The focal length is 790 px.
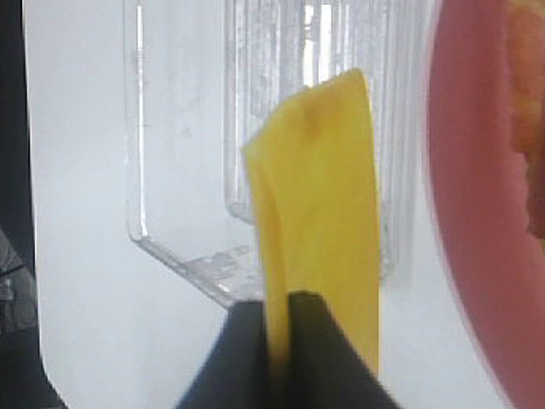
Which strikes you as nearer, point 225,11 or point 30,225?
point 225,11

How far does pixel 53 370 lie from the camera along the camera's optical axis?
69.7 centimetres

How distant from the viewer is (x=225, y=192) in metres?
0.39

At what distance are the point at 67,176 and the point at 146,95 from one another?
0.24 meters

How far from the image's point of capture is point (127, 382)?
1.791 feet

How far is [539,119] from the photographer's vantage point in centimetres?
19.2

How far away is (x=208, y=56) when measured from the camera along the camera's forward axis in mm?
383

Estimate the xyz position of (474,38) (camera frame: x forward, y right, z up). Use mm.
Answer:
(214, 55, 45)

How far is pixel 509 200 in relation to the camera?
22.2cm

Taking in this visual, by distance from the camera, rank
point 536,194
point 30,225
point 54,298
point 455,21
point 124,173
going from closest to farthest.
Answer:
point 536,194, point 455,21, point 124,173, point 54,298, point 30,225

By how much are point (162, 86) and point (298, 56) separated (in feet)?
0.34

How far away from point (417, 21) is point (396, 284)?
95 mm

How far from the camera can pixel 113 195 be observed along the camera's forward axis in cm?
52.4

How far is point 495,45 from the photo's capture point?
0.701 feet

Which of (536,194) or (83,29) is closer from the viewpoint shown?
(536,194)

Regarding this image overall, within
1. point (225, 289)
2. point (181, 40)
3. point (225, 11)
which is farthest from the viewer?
point (181, 40)

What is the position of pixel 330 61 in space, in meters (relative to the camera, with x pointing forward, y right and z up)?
(0.304, 0.022, 0.056)

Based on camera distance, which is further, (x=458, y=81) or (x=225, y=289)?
(x=225, y=289)

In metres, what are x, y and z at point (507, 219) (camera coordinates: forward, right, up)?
(0.223, 0.065, -0.004)

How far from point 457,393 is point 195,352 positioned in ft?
0.67

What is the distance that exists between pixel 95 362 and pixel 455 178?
433 mm

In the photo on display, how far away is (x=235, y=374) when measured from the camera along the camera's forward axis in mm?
94

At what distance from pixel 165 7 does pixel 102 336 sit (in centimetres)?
27.0
